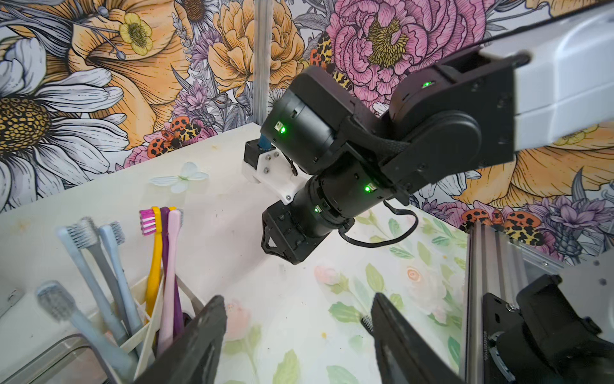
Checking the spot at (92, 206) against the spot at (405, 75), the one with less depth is the spot at (92, 206).
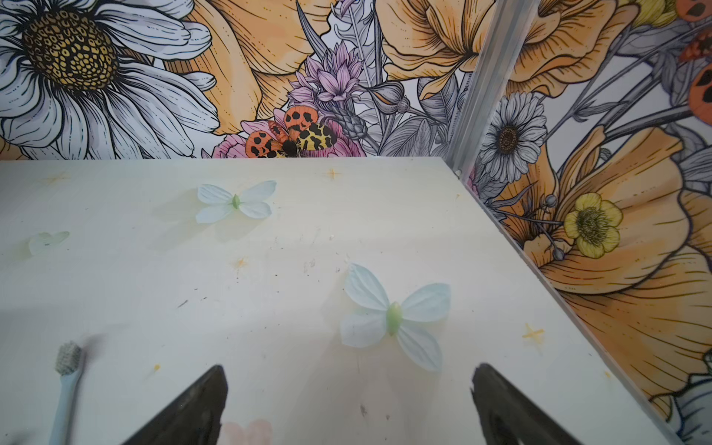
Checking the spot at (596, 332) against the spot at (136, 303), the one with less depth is the spot at (136, 303).
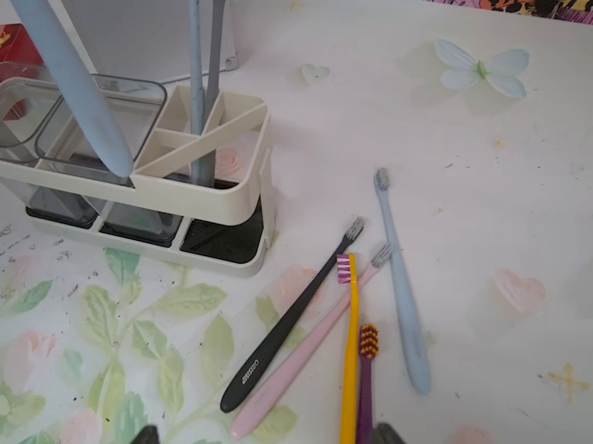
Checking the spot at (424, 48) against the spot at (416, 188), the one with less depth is the spot at (416, 188).
